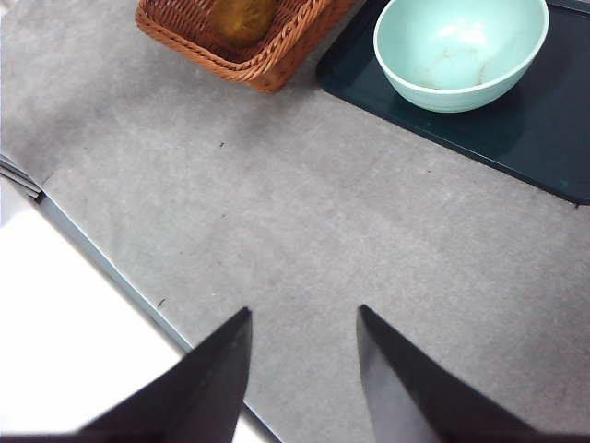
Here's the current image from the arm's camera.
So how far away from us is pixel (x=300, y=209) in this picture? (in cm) 35.4 cm
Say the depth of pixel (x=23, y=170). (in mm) 478 mm
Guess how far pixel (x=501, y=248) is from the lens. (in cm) 29.4 cm
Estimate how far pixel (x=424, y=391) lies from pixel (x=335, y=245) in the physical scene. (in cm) 25.6 cm
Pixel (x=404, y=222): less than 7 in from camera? no
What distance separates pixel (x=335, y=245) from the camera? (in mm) 332 mm
